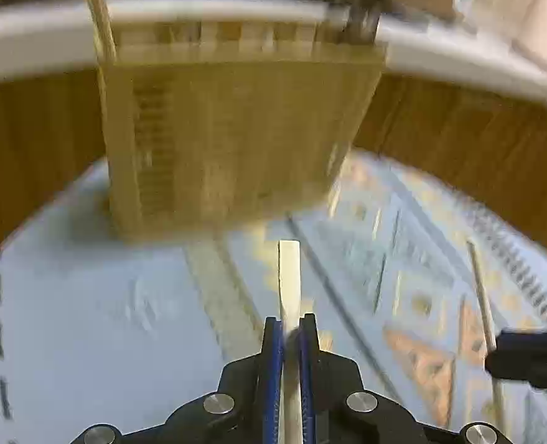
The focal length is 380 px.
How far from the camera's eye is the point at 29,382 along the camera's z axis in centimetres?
17.8

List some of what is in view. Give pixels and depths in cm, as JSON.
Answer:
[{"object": "chopstick", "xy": [291, 277], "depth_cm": 13.1}]

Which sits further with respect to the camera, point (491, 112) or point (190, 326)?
point (491, 112)

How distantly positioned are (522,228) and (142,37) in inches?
37.65

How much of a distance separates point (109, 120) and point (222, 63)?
0.067 meters

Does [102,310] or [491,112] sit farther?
[491,112]

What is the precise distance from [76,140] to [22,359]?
0.280 meters

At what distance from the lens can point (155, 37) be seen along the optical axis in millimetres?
220

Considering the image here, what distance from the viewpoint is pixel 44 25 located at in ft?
0.889

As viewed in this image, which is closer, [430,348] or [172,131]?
[172,131]

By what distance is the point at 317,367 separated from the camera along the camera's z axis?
8.9 centimetres

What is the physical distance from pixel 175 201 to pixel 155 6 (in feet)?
0.745

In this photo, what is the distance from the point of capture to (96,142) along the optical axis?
0.405 m

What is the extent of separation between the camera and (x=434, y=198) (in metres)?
0.370

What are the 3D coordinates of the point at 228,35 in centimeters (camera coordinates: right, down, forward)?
(-3.2, -13.1, 24.5)

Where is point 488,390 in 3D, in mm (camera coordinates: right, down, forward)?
(156, 123, 228)

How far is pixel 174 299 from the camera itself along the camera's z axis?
0.240 m

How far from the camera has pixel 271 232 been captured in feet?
0.971
